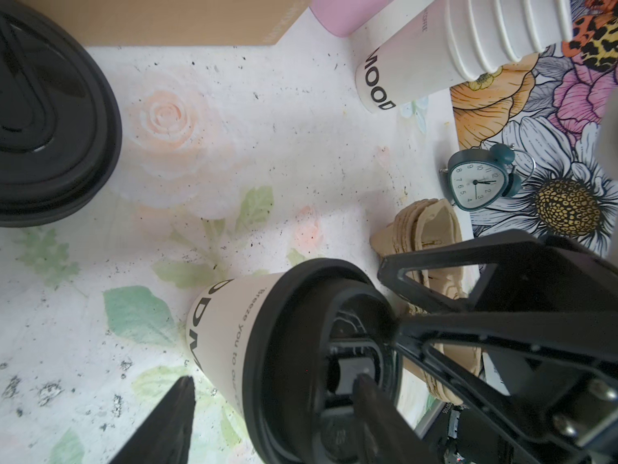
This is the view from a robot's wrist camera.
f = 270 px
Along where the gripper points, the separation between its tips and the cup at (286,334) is 0.02 meters.
